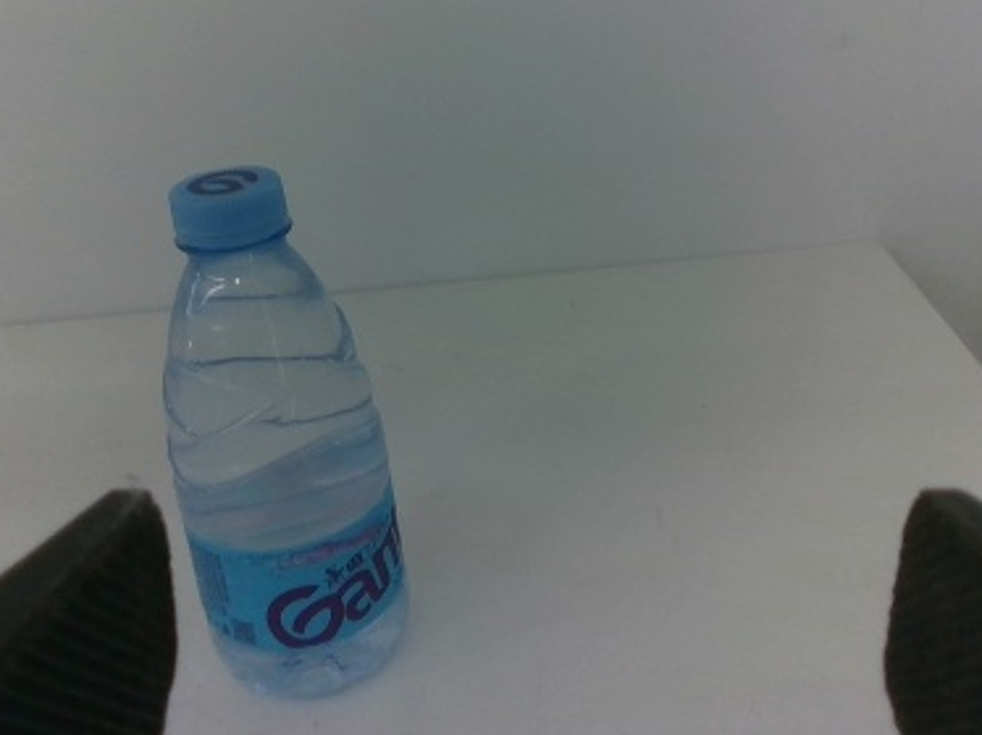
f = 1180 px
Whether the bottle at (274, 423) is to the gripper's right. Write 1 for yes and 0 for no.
0
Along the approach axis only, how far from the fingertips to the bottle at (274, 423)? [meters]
0.205
